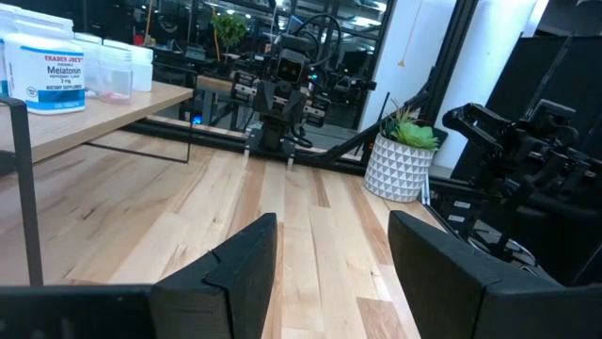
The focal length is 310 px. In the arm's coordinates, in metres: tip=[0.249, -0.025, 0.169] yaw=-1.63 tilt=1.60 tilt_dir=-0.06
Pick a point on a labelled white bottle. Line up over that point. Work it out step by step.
Labelled white bottle: pixel (46, 70)
Where the gripper would land: below the image
Offset right in the image ≈ -0.237 m
Offset up in the image ≈ 0.175 m
Image right, in the arm's axes = (cos(yaw), sin(yaw)) = (cos(-1.63), sin(-1.63)) = (-0.059, -0.998)
Image up, in the arm's axes = (-sin(yaw), cos(yaw)) = (0.998, -0.059)
Move = offset right × image right + offset up × image up = -0.237 × (-0.059, -0.998) + 0.175 × (0.998, -0.059) = (0.189, 0.226) m
Goal = tip + move = (0.249, -0.025) + (0.189, 0.226) = (0.438, 0.201) m
Length of the move = √(0.189² + 0.226²) = 0.295 m
Lined up before the move (within 0.02 m)? 0.295 ≥ 0.02, so no
